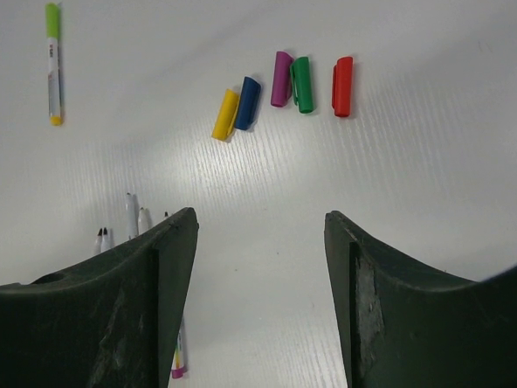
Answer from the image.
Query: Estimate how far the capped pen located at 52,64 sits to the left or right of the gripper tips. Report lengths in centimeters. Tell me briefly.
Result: Around 23.9 centimeters left.
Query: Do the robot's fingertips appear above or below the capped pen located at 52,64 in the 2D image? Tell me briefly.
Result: The robot's fingertips appear below the capped pen located at 52,64 in the 2D image.
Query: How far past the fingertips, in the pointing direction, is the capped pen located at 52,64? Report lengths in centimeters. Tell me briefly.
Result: 24.6 centimeters or so.
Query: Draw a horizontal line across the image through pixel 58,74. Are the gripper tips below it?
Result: Yes.
